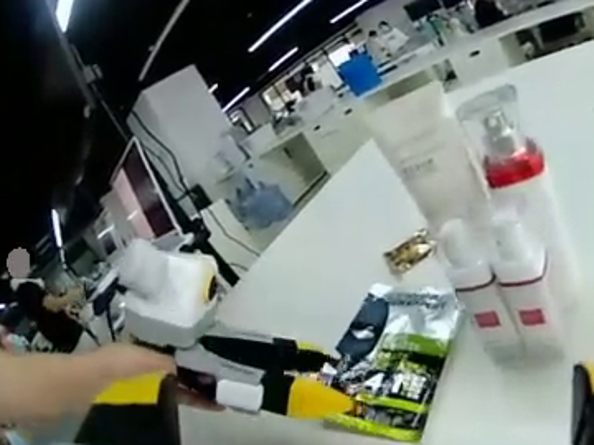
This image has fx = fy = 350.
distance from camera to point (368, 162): 0.86 meters
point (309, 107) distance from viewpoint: 3.24 meters
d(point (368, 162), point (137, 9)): 3.35 meters
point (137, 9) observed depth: 2.78 meters
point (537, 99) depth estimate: 0.53 meters
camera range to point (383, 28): 4.78 meters
